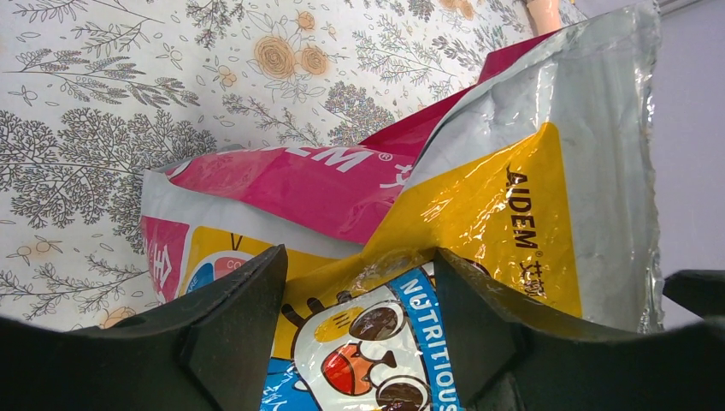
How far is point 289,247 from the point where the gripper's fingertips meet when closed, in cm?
3.1

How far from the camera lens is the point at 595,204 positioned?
0.426 ft

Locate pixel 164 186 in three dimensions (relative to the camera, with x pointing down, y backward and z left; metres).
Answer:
(-0.015, -0.231, 0.127)

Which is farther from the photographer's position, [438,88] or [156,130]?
[438,88]

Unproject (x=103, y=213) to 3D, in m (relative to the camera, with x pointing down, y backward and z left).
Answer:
(0.003, -0.252, 0.181)

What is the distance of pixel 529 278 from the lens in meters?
0.147

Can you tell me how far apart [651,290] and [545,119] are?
0.071m

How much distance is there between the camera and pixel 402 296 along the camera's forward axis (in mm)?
152

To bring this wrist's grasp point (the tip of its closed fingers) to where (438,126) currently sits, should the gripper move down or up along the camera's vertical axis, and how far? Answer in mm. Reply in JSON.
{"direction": "up", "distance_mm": 48}

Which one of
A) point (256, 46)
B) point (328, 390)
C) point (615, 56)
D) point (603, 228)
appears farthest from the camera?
point (256, 46)

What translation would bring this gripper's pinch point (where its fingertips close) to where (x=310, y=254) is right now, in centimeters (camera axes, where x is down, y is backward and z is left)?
(0.0, -0.3, 2.0)

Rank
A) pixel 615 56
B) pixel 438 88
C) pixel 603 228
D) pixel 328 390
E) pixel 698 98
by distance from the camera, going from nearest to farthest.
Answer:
pixel 615 56 < pixel 603 228 < pixel 328 390 < pixel 438 88 < pixel 698 98

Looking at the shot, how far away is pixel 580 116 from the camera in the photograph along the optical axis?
12.2 centimetres

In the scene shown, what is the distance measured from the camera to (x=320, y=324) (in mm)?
155

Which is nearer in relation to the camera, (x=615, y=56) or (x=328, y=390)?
(x=615, y=56)

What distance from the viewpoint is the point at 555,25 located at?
0.605 m

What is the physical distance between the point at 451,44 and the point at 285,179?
1.346 ft

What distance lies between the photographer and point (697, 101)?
687mm

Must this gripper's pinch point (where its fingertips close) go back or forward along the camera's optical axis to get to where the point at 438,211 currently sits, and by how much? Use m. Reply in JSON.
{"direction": "back", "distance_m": 0.021}

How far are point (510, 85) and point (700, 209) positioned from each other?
782 mm

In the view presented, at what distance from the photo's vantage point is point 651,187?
120 mm

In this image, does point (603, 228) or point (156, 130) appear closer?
point (603, 228)

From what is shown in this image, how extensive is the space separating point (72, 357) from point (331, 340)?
0.124 m

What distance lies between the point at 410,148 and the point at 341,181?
0.138 feet

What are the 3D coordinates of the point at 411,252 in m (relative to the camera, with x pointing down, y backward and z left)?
(0.016, -0.135, -0.017)

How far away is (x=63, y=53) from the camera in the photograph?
0.246 metres

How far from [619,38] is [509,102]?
3.4cm
